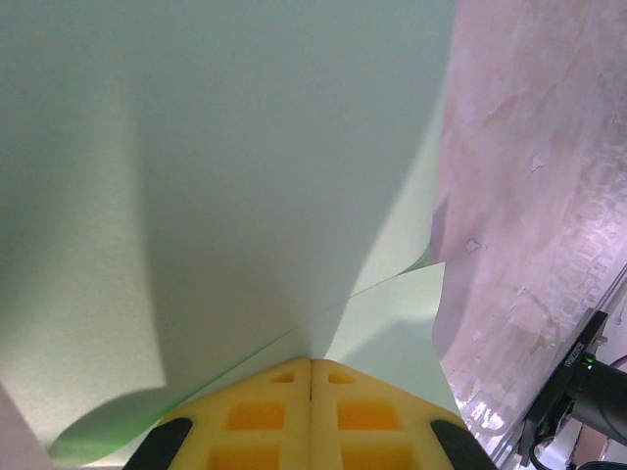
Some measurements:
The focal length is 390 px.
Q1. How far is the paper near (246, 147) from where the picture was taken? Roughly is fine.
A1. approximately 6 cm

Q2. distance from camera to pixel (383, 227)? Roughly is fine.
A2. approximately 10 cm

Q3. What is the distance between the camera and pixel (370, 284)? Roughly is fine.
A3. approximately 10 cm

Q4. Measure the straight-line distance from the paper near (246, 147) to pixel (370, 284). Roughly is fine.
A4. approximately 5 cm

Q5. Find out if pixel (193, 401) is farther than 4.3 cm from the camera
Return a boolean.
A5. true

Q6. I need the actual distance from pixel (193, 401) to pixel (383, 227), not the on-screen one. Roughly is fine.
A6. approximately 6 cm

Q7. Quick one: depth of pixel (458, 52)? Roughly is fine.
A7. approximately 10 cm

